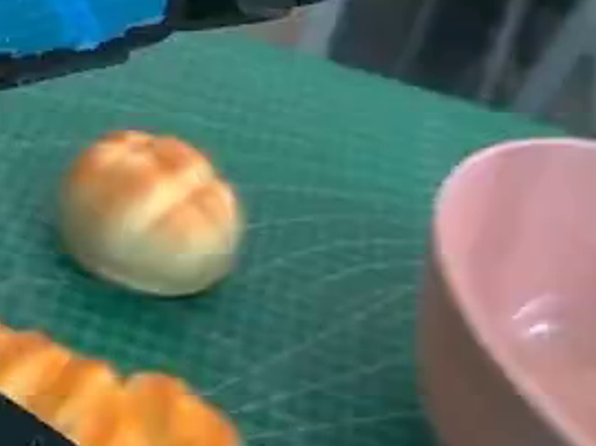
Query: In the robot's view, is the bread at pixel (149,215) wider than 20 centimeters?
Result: no
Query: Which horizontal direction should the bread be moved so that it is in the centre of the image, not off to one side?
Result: right
